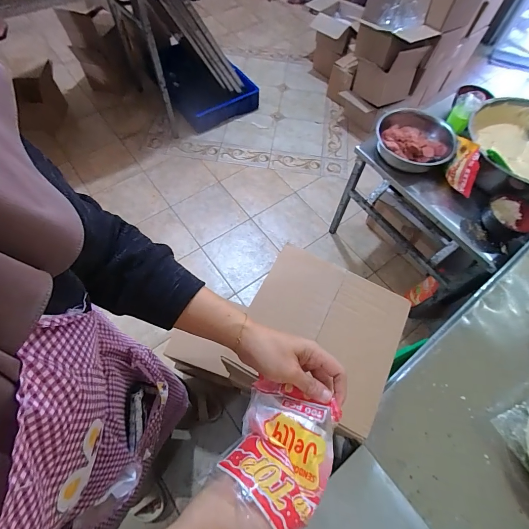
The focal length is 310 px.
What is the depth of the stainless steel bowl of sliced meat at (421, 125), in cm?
104.6
